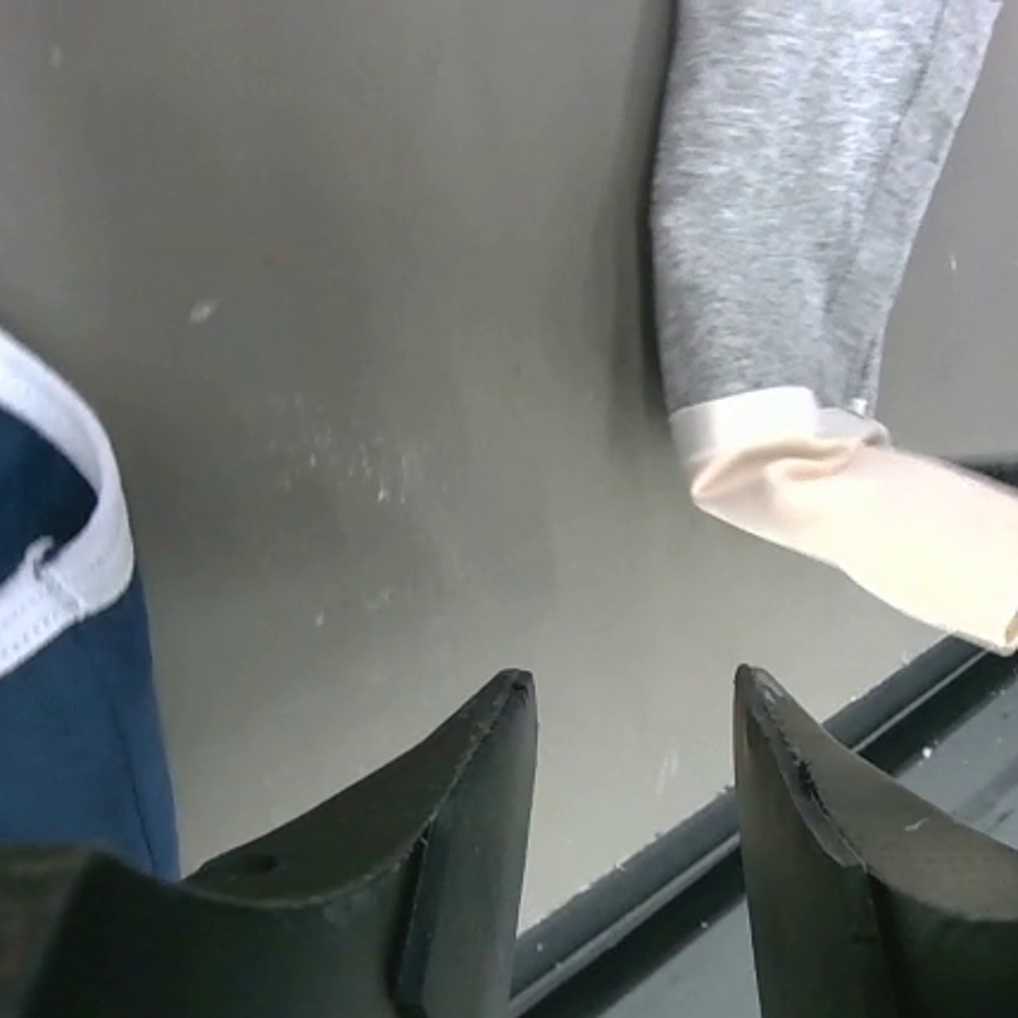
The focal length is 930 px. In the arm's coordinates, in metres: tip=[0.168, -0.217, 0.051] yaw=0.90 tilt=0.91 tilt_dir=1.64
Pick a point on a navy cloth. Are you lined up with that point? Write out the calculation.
Navy cloth: at (51, 755)
Going straight down, the gripper lands at: (484, 626)
Error right in the picture ≈ -0.074 m
Error up in the picture ≈ 0.002 m
Picture right, in the arm's axes = (cos(yaw), sin(yaw)) = (cos(0.90), sin(0.90)) = (0.622, 0.783)
Picture up, in the arm's axes = (-sin(yaw), cos(yaw)) = (-0.783, 0.622)
Move = error right · picture right + error up · picture up = -0.074 · (0.622, 0.783) + 0.002 · (-0.783, 0.622) = (-0.048, -0.057) m
New position = tip + move = (0.168, -0.217) + (-0.048, -0.057) = (0.120, -0.274) m
Length of the move = √((-0.048)² + (-0.057)²) = 0.075 m
Lined up (within 0.02 m)? 0.075 ≥ 0.02, so no
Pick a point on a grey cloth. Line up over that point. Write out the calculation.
Grey cloth: at (812, 117)
Going straight down, the gripper lands at: (484, 626)
Error right in the picture ≈ 0.069 m
Error up in the picture ≈ 0.093 m
Picture right, in the arm's axes = (cos(yaw), sin(yaw)) = (cos(0.90), sin(0.90)) = (0.622, 0.783)
Picture up, in the arm's axes = (-sin(yaw), cos(yaw)) = (-0.783, 0.622)
Move = error right · picture right + error up · picture up = 0.069 · (0.622, 0.783) + 0.093 · (-0.783, 0.622) = (-0.030, 0.112) m
New position = tip + move = (0.168, -0.217) + (-0.030, 0.112) = (0.138, -0.105) m
Length of the move = √((-0.030)² + 0.112²) = 0.116 m
Lined up already (within 0.02 m)? 0.116 ≥ 0.02, so no
